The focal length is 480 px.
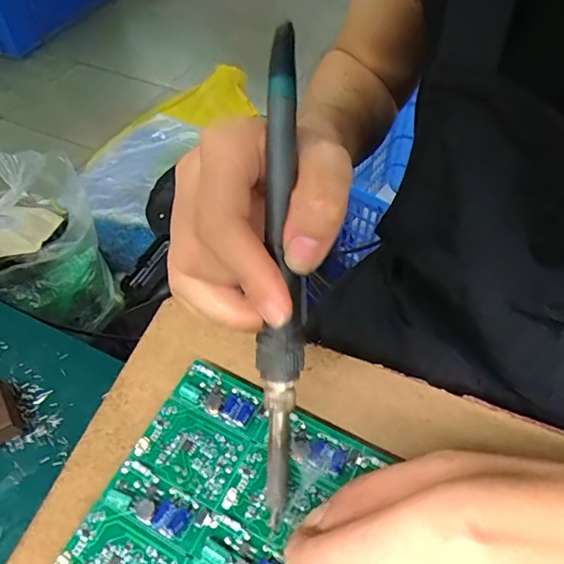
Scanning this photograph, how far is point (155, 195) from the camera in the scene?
2.720 ft

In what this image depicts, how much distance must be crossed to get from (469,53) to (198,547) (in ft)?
0.796

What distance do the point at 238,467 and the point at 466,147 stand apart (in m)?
0.191

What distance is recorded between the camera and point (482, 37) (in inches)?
8.42

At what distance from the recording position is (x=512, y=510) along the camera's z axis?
13.0cm

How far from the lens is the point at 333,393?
0.777 feet

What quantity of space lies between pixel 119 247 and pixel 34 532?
1.913 feet

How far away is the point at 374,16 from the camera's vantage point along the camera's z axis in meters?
0.313

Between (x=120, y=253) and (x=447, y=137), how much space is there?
606 millimetres

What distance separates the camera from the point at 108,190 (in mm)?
874

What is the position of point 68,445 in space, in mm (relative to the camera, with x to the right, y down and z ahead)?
(-108, 83, 242)

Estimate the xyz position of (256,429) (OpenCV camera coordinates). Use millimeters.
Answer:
(-11, 67, 216)

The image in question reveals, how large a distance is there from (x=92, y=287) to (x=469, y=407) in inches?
19.33

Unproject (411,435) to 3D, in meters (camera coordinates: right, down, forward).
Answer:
(0.061, 0.072, 0.226)

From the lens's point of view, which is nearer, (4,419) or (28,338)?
(4,419)

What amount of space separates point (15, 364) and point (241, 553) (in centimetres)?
16.6

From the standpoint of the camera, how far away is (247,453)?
210 millimetres

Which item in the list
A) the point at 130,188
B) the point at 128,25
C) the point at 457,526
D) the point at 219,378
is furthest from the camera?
the point at 128,25

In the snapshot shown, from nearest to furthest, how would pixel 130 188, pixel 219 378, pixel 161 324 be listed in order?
pixel 219 378 → pixel 161 324 → pixel 130 188

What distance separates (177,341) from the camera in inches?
10.08

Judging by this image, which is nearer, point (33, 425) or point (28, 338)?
point (33, 425)

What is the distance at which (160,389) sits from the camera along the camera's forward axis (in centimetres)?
23.9

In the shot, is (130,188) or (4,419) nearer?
(4,419)
